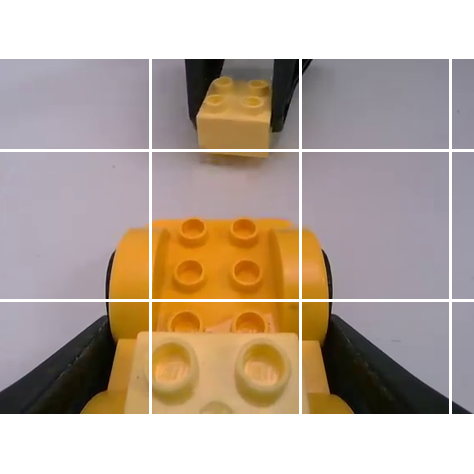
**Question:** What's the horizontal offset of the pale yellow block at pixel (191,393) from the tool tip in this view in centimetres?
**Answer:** Left by 0.4 cm

